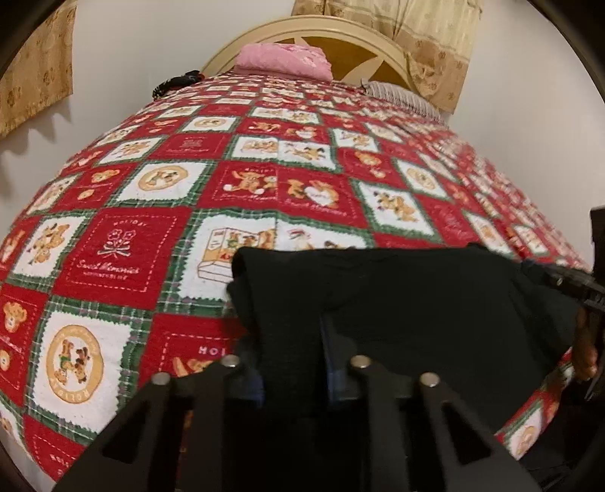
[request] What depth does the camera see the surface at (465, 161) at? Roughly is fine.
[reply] roughly 53 cm
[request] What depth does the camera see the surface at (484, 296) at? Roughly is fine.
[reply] roughly 15 cm
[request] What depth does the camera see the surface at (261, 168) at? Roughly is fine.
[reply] roughly 24 cm
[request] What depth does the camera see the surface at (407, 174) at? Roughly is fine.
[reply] roughly 31 cm
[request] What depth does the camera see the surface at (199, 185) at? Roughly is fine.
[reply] roughly 20 cm
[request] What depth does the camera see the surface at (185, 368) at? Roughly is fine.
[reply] roughly 10 cm
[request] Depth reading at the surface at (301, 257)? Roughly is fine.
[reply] roughly 14 cm
